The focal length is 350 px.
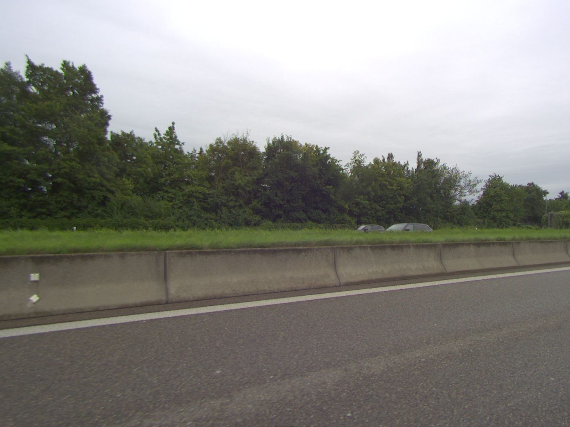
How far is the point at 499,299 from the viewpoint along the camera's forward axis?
6336 mm

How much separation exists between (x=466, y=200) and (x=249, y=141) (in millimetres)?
37772

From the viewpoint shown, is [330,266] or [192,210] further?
[192,210]

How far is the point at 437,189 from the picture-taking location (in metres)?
59.5

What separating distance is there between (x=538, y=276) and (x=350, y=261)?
5.12 metres

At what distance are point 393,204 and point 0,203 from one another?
43068 millimetres

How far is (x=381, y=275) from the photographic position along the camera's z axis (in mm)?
8059

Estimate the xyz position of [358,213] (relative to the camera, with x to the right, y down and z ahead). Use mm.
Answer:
(10243, 18, 48640)

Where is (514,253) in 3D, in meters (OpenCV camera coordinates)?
(7.39, 1.23, 11.07)

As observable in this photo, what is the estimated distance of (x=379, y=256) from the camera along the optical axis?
8.26m

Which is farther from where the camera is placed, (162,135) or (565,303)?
(162,135)

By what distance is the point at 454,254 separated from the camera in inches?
378

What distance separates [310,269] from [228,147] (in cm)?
3501

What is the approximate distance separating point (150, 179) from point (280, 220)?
1496cm

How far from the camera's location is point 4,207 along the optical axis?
2872 centimetres

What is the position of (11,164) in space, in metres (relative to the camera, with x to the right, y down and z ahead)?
(-21.62, -3.70, 28.53)

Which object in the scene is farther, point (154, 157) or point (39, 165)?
point (154, 157)

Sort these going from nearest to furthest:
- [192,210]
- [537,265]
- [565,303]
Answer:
[565,303], [537,265], [192,210]

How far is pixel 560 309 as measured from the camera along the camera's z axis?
18.5 feet

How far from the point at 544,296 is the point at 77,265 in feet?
26.8

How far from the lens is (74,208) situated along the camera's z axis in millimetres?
31143

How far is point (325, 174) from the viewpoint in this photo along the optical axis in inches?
1810

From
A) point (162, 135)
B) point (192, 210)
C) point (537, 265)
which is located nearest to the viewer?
point (537, 265)
